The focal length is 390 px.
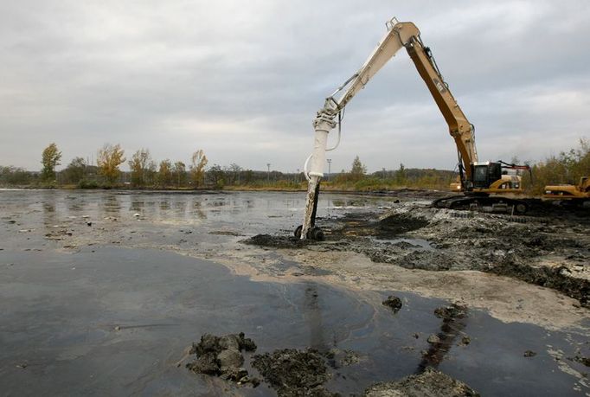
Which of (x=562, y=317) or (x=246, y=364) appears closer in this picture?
(x=246, y=364)

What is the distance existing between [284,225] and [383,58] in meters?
7.54

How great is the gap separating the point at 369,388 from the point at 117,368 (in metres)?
2.57

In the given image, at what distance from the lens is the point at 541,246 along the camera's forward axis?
36.0ft

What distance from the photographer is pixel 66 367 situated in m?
4.07

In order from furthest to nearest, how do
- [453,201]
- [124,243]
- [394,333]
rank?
[453,201]
[124,243]
[394,333]

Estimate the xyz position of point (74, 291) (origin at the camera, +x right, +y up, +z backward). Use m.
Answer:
(-3.72, -1.58, -6.65)

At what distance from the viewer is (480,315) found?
225 inches

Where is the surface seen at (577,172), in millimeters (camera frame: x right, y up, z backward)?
(20599, 1893, -28719)

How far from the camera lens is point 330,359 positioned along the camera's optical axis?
4293 millimetres

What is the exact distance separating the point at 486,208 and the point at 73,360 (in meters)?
17.6

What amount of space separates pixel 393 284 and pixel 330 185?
5326 cm

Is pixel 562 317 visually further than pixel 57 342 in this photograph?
Yes

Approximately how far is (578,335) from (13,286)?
8.72 metres

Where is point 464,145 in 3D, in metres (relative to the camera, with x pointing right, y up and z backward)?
(7.76, 2.42, -18.06)

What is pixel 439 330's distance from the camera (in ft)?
16.8

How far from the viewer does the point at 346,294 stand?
6656mm

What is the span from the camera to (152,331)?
16.6ft

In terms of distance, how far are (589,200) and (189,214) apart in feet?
64.5

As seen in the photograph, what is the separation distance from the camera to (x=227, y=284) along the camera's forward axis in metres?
7.24

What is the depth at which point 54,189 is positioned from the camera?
54875 mm

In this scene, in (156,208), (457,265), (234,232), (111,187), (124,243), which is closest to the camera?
(457,265)
